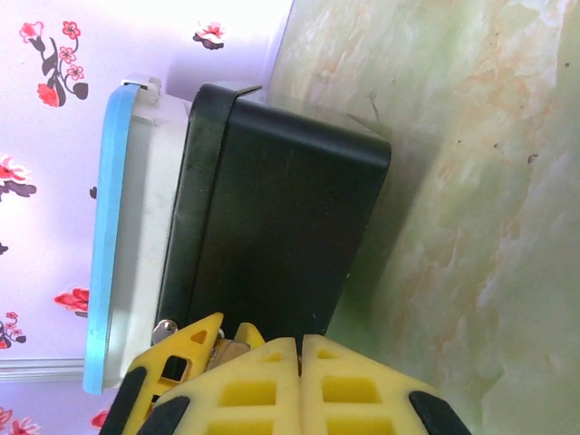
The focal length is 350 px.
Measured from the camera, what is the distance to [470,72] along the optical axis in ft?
0.595

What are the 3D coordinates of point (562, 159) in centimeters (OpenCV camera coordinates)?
(10.4, -2.3, 13.5)

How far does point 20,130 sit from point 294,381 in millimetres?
619

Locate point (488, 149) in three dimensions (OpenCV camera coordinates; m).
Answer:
(0.093, -0.033, 0.166)

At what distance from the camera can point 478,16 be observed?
0.181 m

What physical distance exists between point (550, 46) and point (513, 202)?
0.216 ft

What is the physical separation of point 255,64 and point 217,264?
1.459 feet

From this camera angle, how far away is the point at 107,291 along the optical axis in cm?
32.1

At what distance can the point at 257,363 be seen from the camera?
0.249 ft

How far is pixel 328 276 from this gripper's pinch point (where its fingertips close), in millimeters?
82

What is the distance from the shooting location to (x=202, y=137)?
143 millimetres

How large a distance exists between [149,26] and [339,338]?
1.532ft

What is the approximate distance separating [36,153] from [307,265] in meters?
0.556

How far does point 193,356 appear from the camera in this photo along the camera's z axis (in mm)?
123

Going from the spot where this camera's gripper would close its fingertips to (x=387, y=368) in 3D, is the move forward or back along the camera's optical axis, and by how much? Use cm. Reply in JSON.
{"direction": "back", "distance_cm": 2.0}

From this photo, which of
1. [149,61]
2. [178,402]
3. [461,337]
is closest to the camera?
[178,402]

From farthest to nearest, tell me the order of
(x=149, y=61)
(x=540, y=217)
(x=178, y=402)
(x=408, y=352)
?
(x=149, y=61) > (x=408, y=352) > (x=540, y=217) > (x=178, y=402)

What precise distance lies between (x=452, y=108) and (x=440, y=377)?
140 mm

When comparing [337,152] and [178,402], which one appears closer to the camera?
[178,402]

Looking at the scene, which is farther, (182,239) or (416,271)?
(416,271)

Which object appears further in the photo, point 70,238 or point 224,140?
point 70,238

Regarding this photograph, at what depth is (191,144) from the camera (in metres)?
0.144

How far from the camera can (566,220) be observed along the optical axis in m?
0.131

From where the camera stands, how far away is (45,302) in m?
0.702

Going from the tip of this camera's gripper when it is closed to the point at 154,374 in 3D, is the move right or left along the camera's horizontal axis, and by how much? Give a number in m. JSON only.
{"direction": "left", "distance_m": 0.047}

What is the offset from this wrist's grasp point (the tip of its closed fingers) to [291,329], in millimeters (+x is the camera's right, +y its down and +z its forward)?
(-2, 22, 94)

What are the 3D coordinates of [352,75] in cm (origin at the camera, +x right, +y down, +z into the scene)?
(5.1, -12.0, 29.7)
